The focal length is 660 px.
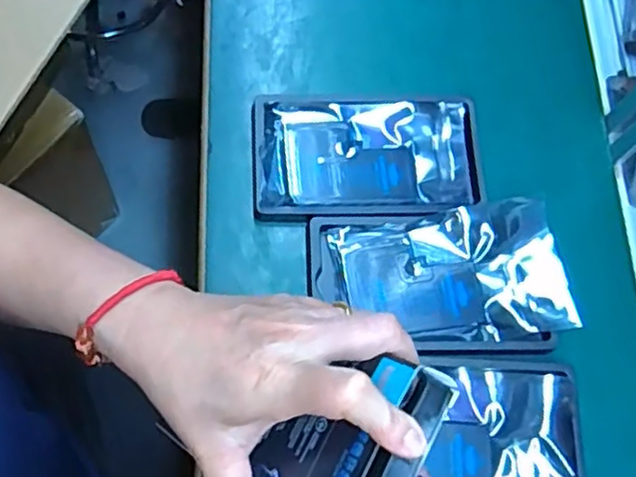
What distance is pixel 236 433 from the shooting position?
30.0 centimetres

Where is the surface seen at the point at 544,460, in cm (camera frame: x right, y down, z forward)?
(13.8, 13.8, 41.3)

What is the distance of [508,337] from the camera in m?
0.437

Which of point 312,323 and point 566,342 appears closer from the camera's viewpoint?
point 312,323

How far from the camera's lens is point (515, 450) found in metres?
0.416

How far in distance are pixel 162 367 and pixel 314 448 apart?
0.081 meters

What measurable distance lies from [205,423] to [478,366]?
209 mm

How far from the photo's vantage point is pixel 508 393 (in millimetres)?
429

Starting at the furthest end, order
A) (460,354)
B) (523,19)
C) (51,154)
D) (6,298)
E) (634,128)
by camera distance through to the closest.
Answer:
(51,154) → (523,19) → (634,128) → (460,354) → (6,298)

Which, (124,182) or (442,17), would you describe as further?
(124,182)

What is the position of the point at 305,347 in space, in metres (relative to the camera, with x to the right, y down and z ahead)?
(-0.006, 0.049, 0.293)

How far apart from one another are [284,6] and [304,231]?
0.609ft

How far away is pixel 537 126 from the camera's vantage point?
51.2 cm

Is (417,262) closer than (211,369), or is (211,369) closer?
(211,369)

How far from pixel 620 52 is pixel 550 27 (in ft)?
0.191

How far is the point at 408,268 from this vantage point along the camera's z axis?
0.451 meters

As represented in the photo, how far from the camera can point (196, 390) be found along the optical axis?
0.951 ft

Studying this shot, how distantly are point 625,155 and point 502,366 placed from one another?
0.182 m

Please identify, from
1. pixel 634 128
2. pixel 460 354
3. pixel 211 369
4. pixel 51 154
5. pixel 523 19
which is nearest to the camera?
pixel 211 369

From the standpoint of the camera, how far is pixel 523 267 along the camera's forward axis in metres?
0.454

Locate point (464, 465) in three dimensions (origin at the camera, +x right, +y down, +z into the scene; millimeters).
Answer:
(90, 141, 409)

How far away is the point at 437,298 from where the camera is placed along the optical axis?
44.7cm

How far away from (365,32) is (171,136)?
79.0cm
